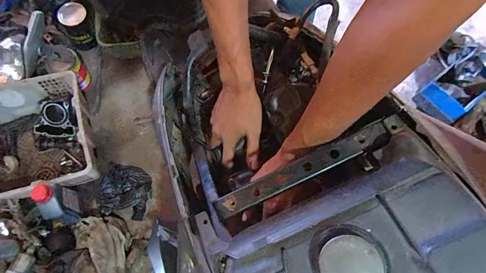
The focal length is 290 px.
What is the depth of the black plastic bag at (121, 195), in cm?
95.0
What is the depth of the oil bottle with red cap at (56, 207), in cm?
86.3
